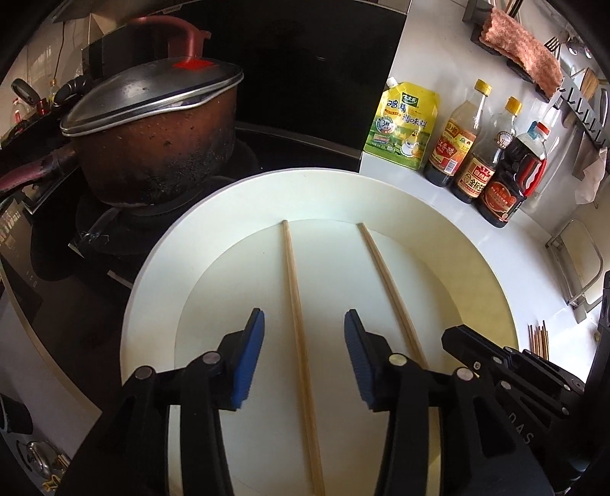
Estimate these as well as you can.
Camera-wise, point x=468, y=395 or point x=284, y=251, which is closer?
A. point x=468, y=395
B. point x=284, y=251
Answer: A
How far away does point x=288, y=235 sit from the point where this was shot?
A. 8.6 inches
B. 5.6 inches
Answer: A
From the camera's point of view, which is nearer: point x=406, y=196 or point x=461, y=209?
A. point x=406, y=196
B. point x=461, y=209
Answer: A
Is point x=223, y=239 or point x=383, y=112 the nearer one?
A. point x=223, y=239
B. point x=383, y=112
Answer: A
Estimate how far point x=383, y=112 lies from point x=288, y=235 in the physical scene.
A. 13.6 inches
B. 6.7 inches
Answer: A
